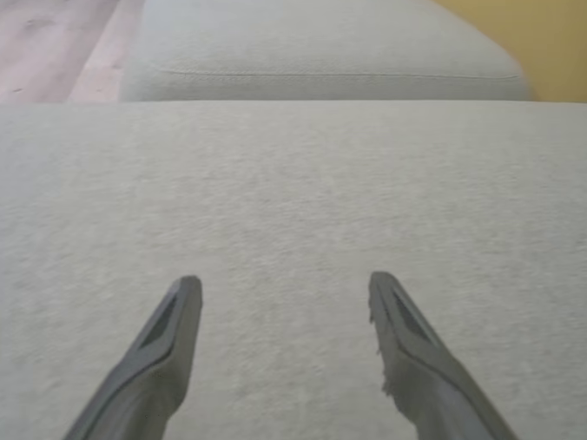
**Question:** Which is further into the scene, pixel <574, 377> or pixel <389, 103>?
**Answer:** Pixel <389, 103>.

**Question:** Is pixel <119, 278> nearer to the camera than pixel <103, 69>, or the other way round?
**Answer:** Pixel <119, 278>.

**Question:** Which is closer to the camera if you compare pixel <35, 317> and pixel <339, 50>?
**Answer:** Pixel <35, 317>.

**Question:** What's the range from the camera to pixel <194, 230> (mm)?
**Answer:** 204 mm.

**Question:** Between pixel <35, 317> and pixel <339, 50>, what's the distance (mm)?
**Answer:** 483 mm.

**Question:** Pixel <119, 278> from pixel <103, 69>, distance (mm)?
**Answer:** 1380 mm.

